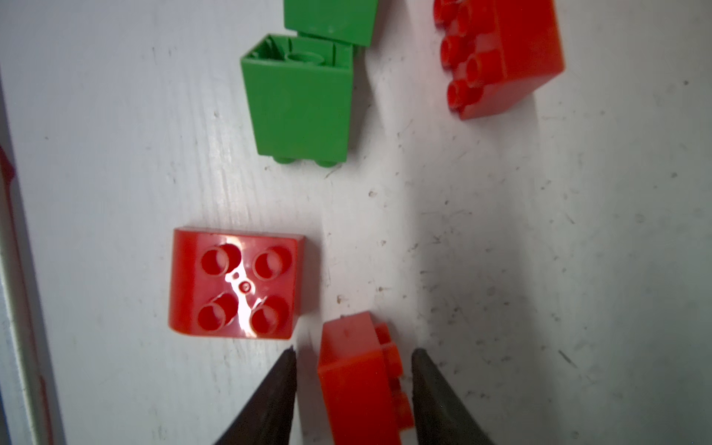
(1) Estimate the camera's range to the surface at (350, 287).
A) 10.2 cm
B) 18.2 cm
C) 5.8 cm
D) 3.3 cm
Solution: A
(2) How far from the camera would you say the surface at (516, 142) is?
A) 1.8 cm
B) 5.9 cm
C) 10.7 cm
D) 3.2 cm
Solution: C
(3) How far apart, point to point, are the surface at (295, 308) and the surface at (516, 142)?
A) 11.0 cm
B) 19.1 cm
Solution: A
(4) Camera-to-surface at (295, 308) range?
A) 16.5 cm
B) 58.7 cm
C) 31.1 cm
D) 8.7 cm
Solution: D
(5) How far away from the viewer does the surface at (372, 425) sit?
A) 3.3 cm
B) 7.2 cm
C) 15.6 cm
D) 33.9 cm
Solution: B
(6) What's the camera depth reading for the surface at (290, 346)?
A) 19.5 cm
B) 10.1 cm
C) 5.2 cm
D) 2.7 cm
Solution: B
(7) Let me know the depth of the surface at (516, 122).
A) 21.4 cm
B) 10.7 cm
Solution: B
